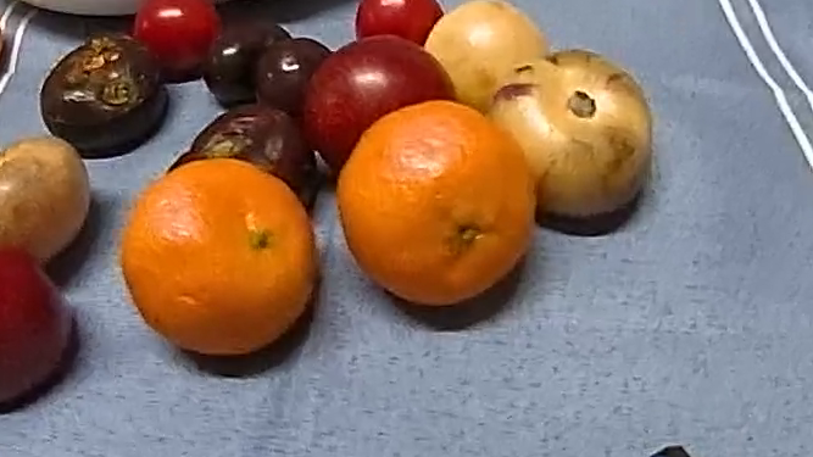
- Would you mind estimating how wide the large citrus fruit at (434, 194) is?
A) 2.5 cm B) 4.3 cm
- B
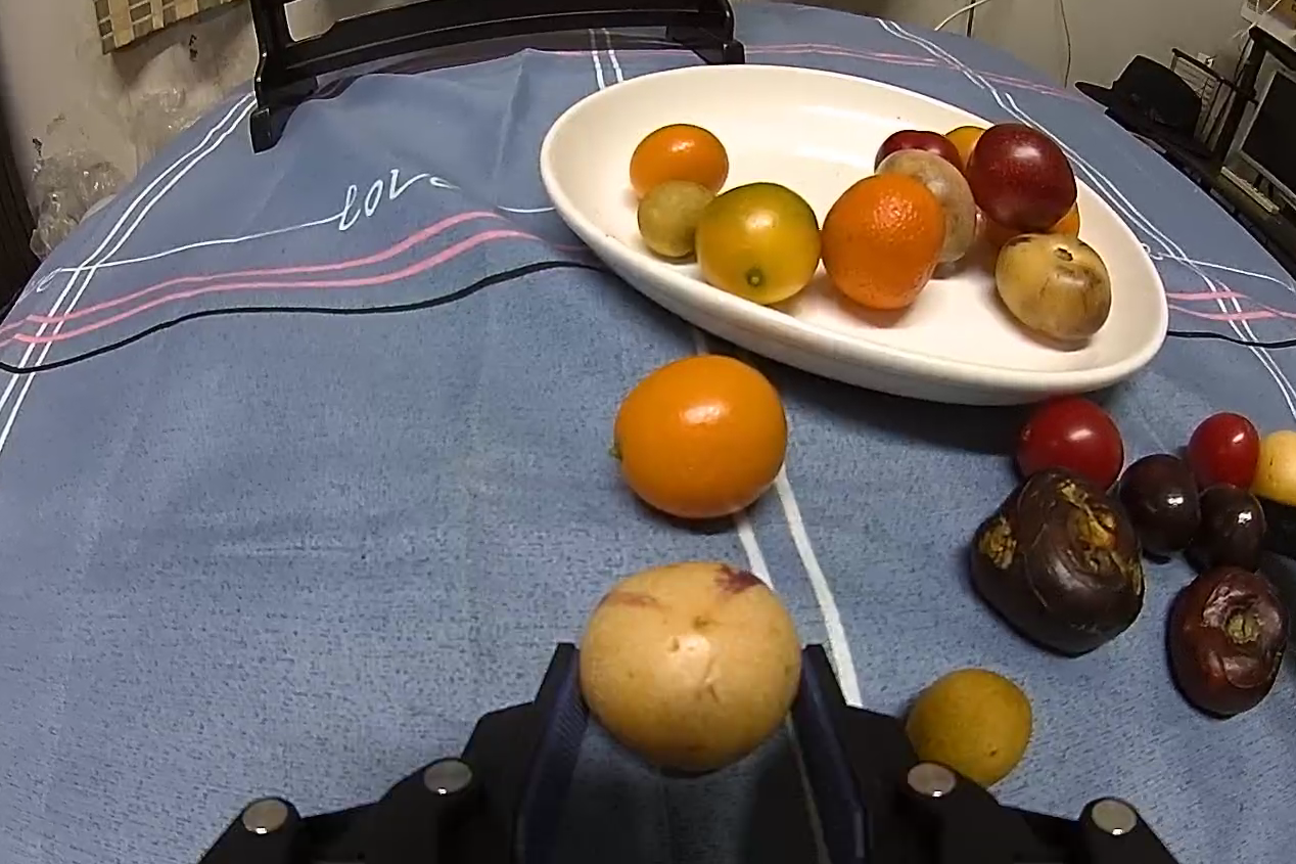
- Would you mind estimating how wide the orange at (700, 435) is?
A) 2.0 cm B) 7.0 cm C) 3.7 cm D) 13.2 cm
- C
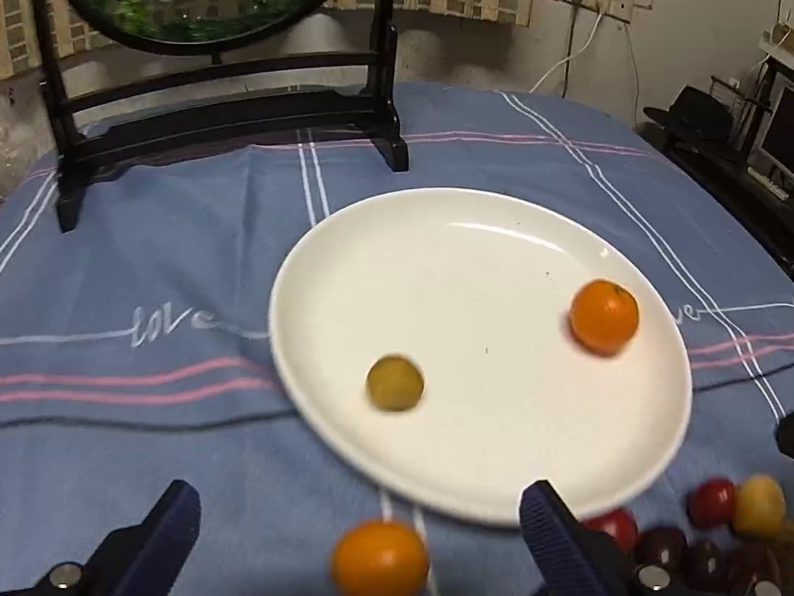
- Would you mind estimating how wide the dull yellow-green round fruit at (392, 380) is?
A) 1.4 cm B) 0.7 cm C) 2.8 cm
- C
